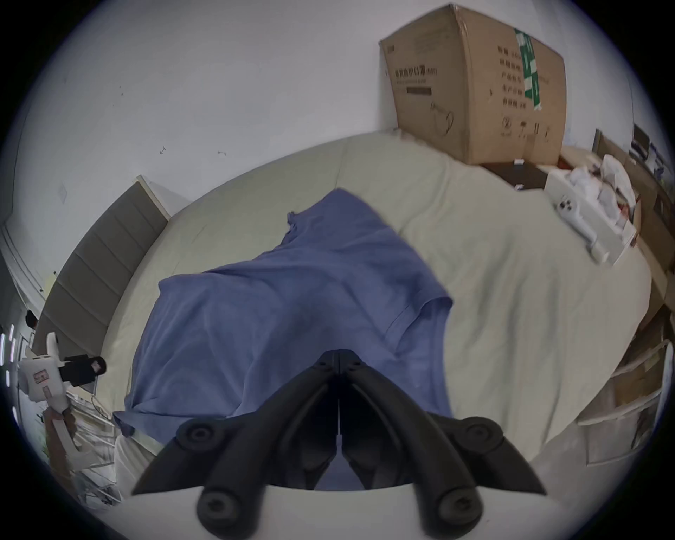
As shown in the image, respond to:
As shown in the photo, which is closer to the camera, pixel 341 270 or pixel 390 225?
pixel 341 270

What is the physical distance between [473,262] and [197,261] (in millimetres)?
620

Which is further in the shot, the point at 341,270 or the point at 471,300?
the point at 341,270

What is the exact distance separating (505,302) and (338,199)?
375mm

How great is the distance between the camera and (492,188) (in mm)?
349

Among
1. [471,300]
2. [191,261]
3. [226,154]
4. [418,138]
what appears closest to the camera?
[471,300]

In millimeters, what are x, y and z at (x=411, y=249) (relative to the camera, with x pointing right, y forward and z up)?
(108, 280, 30)

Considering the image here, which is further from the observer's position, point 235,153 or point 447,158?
point 235,153

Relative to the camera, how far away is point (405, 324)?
220mm

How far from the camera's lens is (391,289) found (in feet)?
0.827

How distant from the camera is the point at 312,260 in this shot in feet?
1.013

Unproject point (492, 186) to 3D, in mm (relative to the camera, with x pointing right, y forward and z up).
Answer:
(368, 353, 198)

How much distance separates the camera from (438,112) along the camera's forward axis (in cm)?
45.9

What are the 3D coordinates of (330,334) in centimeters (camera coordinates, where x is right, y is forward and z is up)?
(-0.9, 23.1, -7.6)

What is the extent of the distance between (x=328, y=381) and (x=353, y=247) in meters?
0.249

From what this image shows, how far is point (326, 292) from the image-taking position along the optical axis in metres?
0.272

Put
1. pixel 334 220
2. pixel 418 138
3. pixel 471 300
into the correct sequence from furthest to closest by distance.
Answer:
pixel 418 138, pixel 334 220, pixel 471 300

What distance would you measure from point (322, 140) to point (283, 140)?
20.0 centimetres

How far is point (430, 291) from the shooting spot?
223 millimetres

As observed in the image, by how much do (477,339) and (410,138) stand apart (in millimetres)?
797

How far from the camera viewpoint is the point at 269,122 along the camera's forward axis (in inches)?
30.09

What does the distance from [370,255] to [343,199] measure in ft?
0.613

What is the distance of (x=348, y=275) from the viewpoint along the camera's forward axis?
0.279 metres
